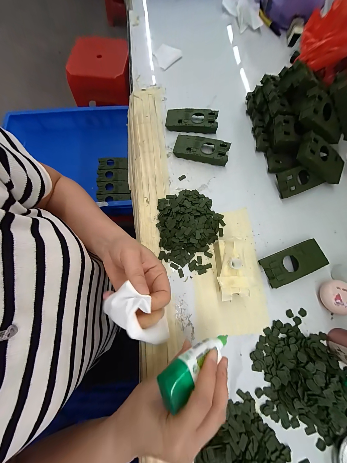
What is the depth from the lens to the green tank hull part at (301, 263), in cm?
27.0
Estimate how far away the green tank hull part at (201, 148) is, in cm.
32.9
